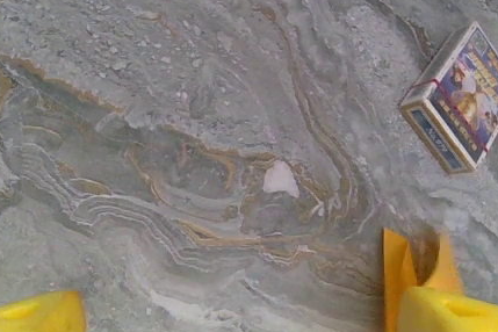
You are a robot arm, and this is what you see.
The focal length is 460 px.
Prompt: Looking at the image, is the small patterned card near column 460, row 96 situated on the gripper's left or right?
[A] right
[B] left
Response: [A]

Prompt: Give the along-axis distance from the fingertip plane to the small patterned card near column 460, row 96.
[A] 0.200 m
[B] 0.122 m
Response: [A]

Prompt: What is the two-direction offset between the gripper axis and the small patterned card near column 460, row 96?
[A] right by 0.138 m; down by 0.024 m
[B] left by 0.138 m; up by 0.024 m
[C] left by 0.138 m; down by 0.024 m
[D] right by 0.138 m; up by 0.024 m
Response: [A]

